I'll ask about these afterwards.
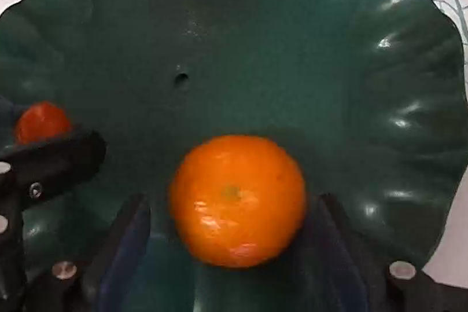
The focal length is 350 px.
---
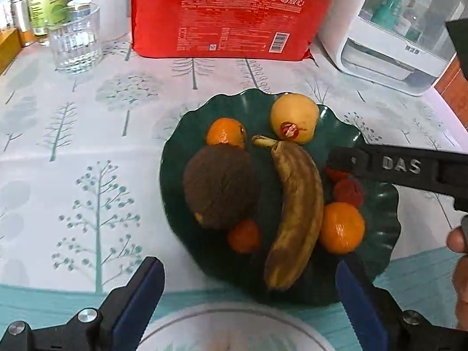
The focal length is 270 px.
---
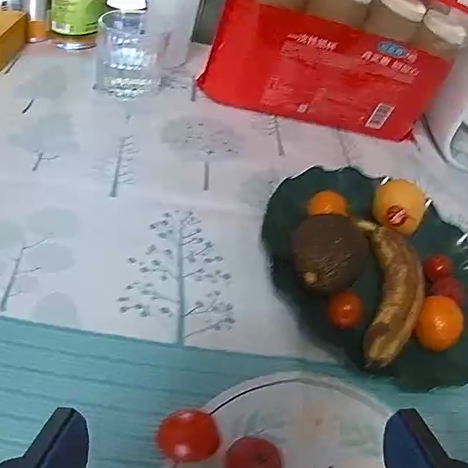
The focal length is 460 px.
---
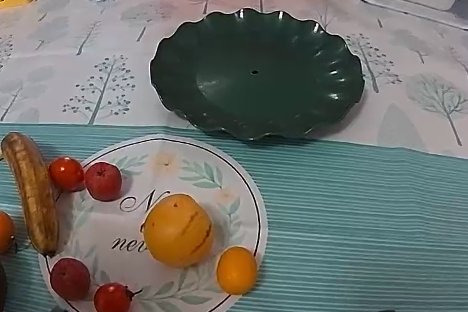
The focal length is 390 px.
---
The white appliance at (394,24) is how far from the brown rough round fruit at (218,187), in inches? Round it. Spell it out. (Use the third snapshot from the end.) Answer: Seventeen inches
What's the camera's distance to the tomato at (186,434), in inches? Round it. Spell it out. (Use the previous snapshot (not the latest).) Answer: Ten inches
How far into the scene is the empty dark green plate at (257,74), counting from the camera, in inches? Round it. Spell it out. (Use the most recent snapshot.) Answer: Seventeen inches
